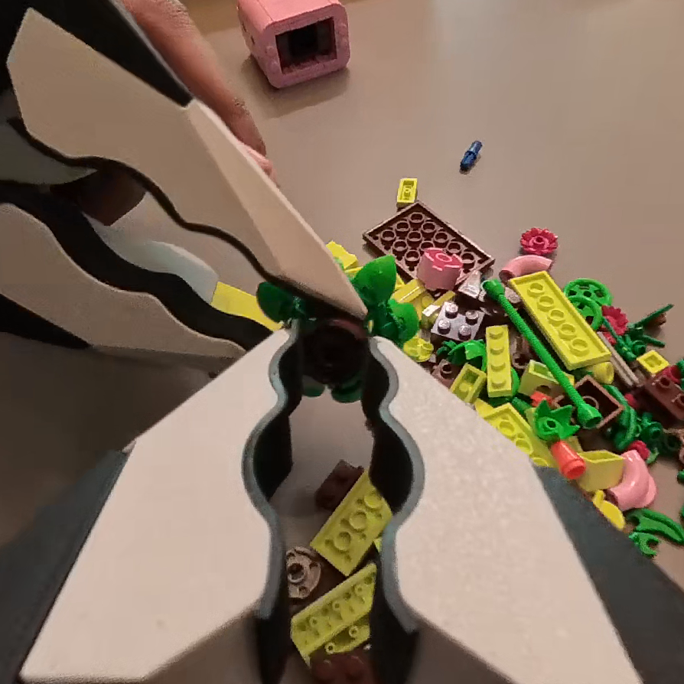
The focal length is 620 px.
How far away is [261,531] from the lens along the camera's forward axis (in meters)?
0.08

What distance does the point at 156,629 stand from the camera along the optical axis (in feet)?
0.22

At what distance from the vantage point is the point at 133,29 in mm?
142

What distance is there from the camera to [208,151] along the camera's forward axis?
0.480ft

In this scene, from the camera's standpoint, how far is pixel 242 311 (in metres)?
0.25

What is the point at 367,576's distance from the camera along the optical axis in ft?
0.59

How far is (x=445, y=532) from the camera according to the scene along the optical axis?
0.08 metres

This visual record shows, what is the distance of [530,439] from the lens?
198 millimetres

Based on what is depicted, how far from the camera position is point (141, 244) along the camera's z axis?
0.20 m
